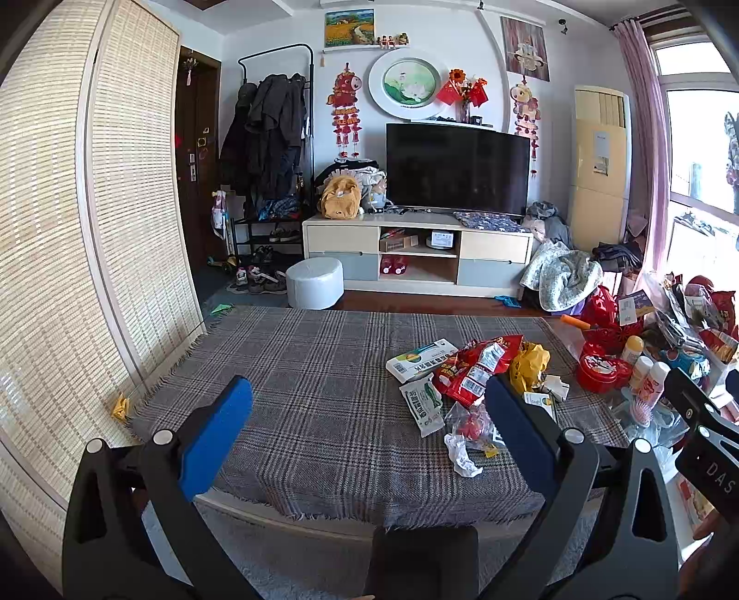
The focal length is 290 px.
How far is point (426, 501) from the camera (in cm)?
31.6
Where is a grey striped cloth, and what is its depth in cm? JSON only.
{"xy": [329, 442], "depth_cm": 40.8}
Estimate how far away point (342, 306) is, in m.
1.702
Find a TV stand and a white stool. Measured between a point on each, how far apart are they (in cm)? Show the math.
TV stand: at (486, 263), depth ~ 167.8 cm
White stool: at (314, 280), depth ~ 146.9 cm
Difference across the image ~ 102.8 cm
Depth difference = 167.8 - 146.9 = 20.9 cm
Distance = sqrt(difference across the image**2 + depth difference**2) = sqrt(102.8**2 + 20.9**2) = 104.9 cm
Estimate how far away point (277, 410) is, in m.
0.465
